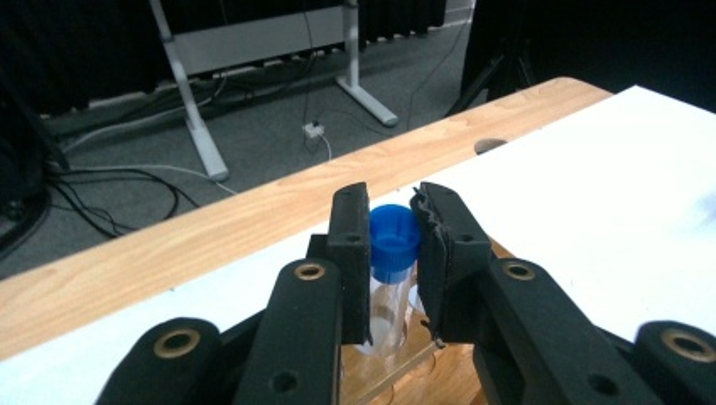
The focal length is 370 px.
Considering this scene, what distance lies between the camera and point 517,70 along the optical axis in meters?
1.399

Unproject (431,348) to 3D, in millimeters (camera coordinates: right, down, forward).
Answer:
(29, 56, 139)

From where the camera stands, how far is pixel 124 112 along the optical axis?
1691 millimetres

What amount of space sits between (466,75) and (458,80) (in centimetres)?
45.9

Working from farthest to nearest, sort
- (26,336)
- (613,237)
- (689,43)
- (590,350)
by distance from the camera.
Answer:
(689,43) → (613,237) → (26,336) → (590,350)

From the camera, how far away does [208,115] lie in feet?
5.460

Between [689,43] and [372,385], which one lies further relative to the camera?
[689,43]

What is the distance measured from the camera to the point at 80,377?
219mm

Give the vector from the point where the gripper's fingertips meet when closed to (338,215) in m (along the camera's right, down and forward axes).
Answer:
(-0.015, -0.004, -0.023)

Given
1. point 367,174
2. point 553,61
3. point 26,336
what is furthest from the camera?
point 553,61

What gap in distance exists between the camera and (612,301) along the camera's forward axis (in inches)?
9.82

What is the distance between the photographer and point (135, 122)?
5.342 feet

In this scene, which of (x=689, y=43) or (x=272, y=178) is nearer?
(x=689, y=43)

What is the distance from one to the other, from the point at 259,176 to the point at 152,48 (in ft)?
3.154

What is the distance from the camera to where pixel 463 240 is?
0.253 ft

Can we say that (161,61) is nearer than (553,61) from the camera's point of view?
No

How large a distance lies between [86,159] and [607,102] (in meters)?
1.679

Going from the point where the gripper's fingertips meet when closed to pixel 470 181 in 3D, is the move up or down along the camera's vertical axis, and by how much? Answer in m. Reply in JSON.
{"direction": "up", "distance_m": 0.026}

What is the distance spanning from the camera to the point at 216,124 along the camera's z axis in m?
1.605

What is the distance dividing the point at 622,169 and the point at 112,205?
1.405 m

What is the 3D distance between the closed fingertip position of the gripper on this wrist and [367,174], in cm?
27.4

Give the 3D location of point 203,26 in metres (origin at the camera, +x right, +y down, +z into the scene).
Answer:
(-0.598, -0.689, 1.420)

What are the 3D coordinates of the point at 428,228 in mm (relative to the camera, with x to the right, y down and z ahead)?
(17, 6, 88)

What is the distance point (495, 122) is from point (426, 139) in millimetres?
101

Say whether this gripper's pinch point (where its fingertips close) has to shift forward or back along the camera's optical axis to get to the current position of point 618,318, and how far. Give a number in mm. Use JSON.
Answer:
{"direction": "forward", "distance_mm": 128}

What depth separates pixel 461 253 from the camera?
0.244ft

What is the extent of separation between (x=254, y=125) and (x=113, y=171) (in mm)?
563
